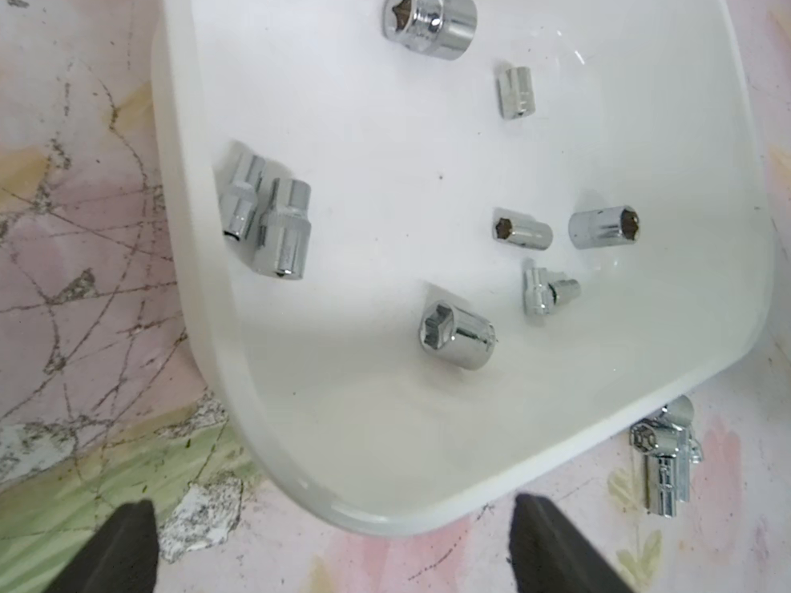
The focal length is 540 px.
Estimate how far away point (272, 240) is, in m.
0.18
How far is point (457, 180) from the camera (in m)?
0.22
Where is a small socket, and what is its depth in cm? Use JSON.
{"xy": [597, 229], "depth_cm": 25.3}
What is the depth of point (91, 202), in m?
0.16
